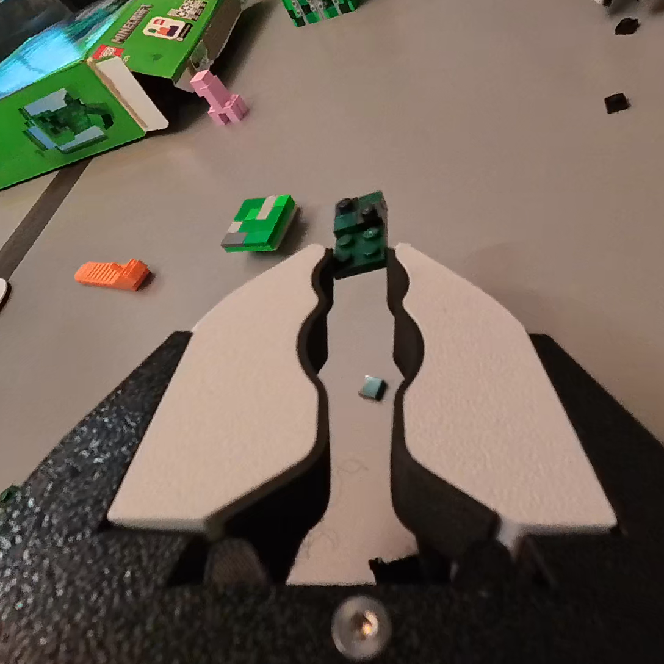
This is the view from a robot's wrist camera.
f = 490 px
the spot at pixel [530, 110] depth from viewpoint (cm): 23
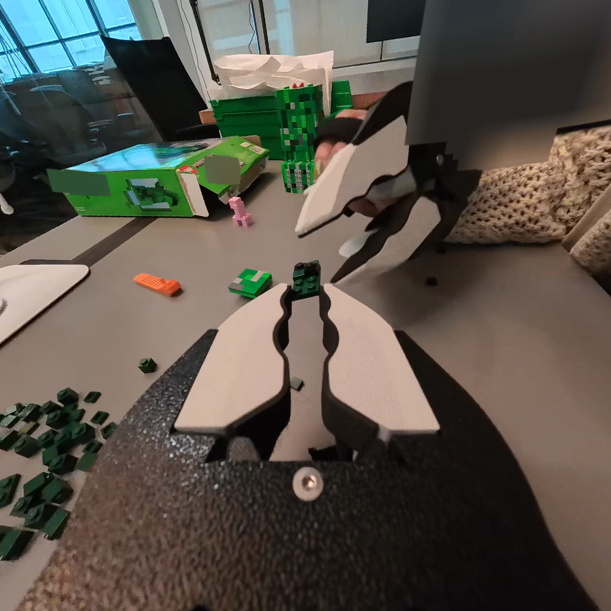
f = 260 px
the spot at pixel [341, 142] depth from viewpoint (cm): 17
